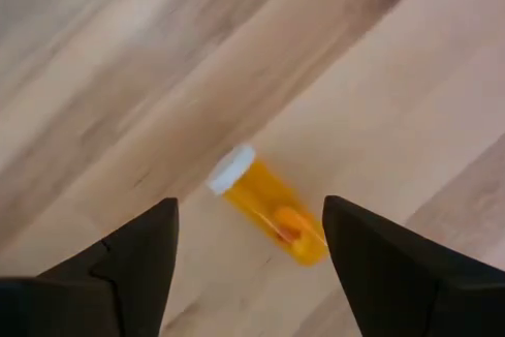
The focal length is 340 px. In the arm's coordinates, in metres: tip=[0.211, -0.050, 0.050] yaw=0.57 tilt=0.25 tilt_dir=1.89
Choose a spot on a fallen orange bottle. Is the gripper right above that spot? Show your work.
Fallen orange bottle: at (267, 205)
Where the gripper would land: (235, 184)
Offset right in the image ~ 0.015 m
Offset up in the image ~ -0.011 m
Image right, in the arm's axes = (cos(yaw), sin(yaw)) = (cos(0.57), sin(0.57)) = (0.842, 0.540)
Image up, in the arm's axes = (-sin(yaw), cos(yaw)) = (-0.540, 0.842)
Move = offset right * image right + offset up * image up = 0.015 * (0.842, 0.540) + (-0.011) * (-0.540, 0.842) = (0.019, -0.001) m
New position = tip + move = (0.211, -0.050) + (0.019, -0.001) = (0.230, -0.051) m
Distance to move = sqrt(0.019**2 + (-0.001)**2) = 0.019 m
Lined up (within 0.02 m)? 0.019 < 0.02, so yes
